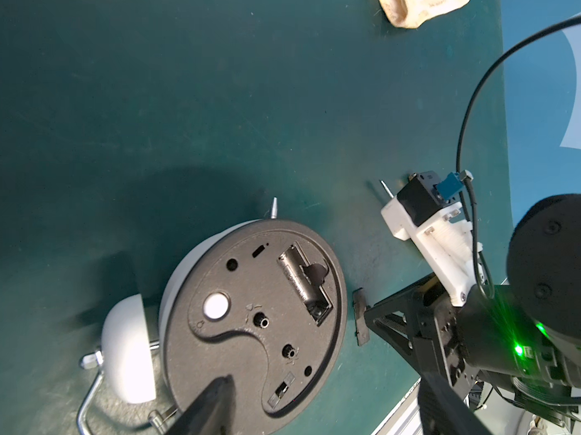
### The small dark battery cover seen at (360, 316): nearer than 10 cm to the end effector's fingertips? Answer yes or no.
no

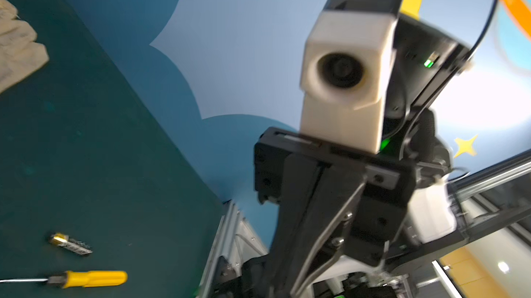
### The battery seen at (71, 244): nearer than 40 cm to the end effector's fingertips? Answer yes or no.
yes

